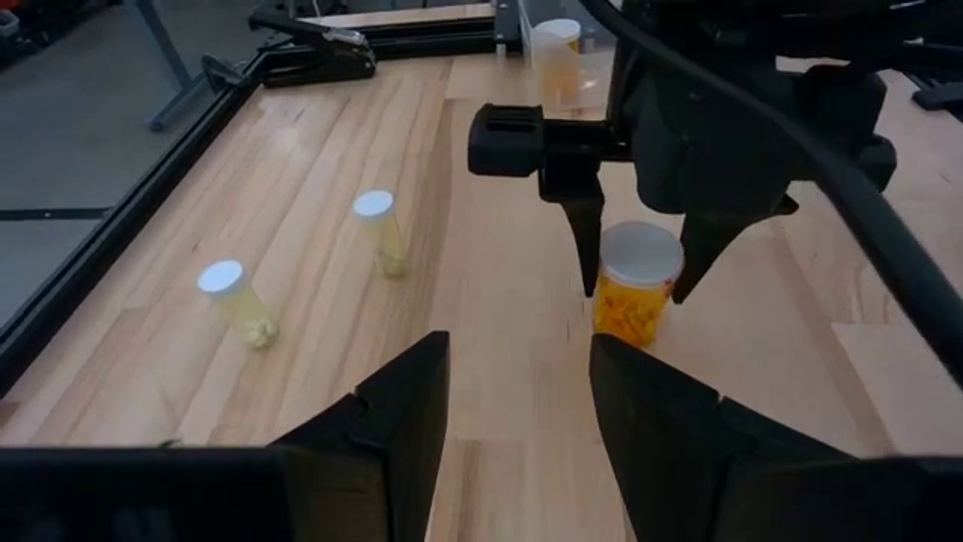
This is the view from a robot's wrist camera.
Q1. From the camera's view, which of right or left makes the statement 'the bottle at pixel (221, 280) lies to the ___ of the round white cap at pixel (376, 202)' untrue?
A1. right

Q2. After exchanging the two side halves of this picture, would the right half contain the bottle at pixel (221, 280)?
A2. yes

